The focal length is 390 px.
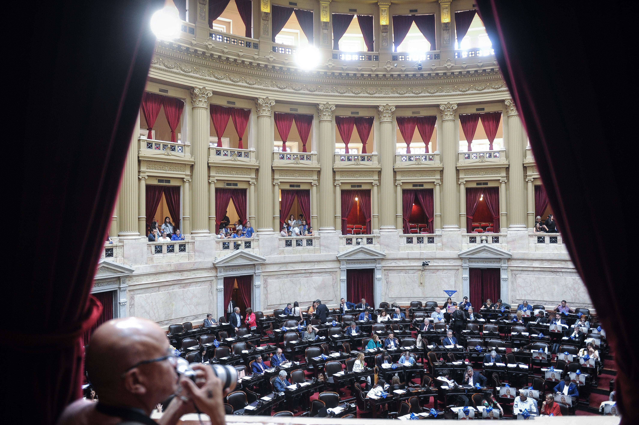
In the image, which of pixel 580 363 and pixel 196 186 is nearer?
pixel 580 363

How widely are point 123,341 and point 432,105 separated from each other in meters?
22.9

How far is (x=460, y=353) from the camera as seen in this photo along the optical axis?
1247 centimetres

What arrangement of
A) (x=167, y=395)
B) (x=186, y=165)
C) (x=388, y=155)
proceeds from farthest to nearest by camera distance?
(x=388, y=155) → (x=186, y=165) → (x=167, y=395)

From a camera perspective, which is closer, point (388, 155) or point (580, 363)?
point (580, 363)

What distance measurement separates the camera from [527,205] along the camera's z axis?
2125 cm

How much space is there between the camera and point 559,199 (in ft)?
7.65

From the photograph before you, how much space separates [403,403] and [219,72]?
1689 centimetres

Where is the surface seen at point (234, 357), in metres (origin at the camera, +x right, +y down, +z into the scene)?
(-2.63, 4.48, 11.95)

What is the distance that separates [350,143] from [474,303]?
1379 centimetres

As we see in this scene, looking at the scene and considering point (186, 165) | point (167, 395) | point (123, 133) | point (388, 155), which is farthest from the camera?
point (388, 155)

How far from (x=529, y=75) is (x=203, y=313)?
17648mm

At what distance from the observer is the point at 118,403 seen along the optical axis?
1897 mm

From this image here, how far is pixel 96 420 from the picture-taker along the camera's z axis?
6.20ft

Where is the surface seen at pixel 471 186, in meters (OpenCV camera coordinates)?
(8.75, -1.48, 22.17)

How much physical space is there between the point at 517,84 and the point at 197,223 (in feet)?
57.7

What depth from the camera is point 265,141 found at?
67.6 feet

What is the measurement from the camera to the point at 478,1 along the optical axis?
2.47m

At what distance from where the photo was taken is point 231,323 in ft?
52.2

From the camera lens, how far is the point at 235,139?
25125 mm

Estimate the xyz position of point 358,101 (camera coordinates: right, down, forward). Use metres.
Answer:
(2.23, -6.35, 21.98)

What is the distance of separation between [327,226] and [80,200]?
19.1 metres

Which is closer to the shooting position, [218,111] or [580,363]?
[580,363]
